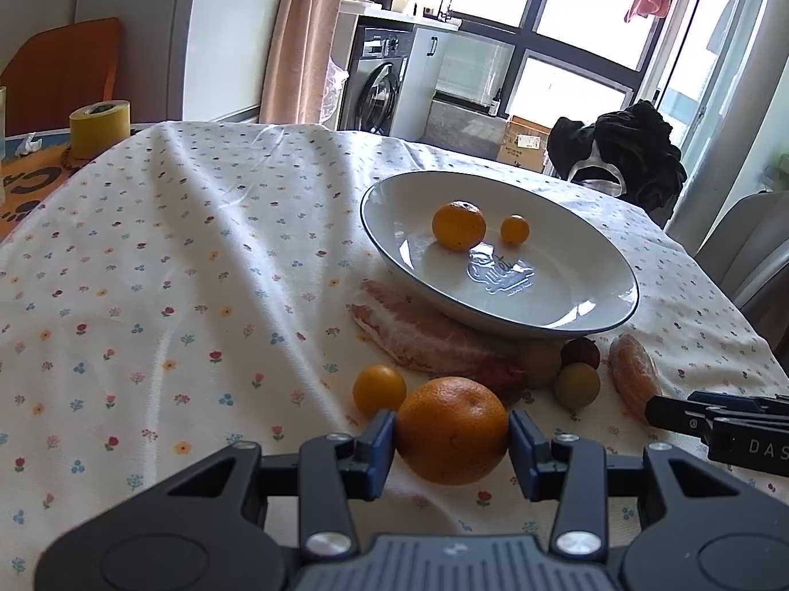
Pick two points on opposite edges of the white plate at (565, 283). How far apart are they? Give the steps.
Real size ≈ 19.7 cm
Edge pixels: (360, 207), (635, 307)
Size in the image = √((635 - 360)² + (307 - 207)²) = 293 px
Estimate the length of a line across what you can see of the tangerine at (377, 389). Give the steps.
Real size ≈ 2.4 cm
Edge pixels: (353, 395), (404, 383)
Size in the image = √((404 - 353)² + (395 - 383)²) = 52 px
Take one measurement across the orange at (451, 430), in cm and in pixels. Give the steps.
Real size ≈ 3.6 cm
Edge pixels: (451, 377), (451, 484)
Size in the image = 484 - 377 = 107 px
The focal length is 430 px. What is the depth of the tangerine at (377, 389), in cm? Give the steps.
Depth = focal length · real size / size in the image = 430 · 2.4 / 52 = 19.8 cm
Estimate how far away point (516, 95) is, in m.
2.610
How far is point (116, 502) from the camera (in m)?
0.119
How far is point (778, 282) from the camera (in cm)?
78.0
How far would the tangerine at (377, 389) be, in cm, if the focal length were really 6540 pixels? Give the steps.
Depth = focal length · real size / size in the image = 6540 · 2.4 / 52 = 301.8 cm
